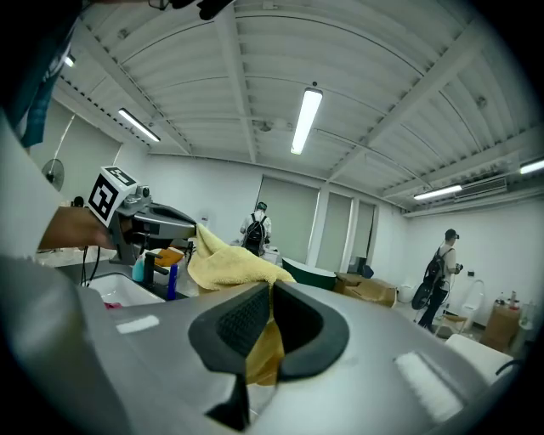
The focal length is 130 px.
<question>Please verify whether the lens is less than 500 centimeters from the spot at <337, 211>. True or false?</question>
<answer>True.</answer>
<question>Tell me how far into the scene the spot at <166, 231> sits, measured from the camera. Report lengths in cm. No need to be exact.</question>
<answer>17 centimeters.</answer>
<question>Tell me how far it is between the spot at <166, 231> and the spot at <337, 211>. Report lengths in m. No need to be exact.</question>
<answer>3.91 meters.</answer>
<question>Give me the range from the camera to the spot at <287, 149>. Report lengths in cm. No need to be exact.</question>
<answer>269 centimeters.</answer>
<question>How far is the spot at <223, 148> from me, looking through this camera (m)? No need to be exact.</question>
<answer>3.06 meters.</answer>
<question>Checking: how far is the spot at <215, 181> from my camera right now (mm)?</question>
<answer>3329 millimeters.</answer>
